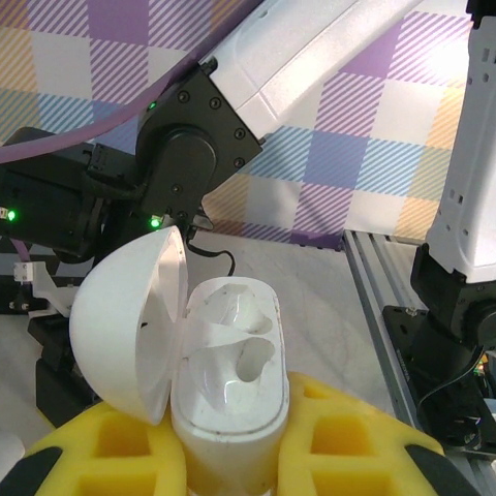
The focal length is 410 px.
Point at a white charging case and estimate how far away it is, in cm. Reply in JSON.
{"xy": [146, 346], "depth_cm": 6.8}
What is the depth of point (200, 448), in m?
0.064
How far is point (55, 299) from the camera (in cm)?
32.3
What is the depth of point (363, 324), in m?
0.498
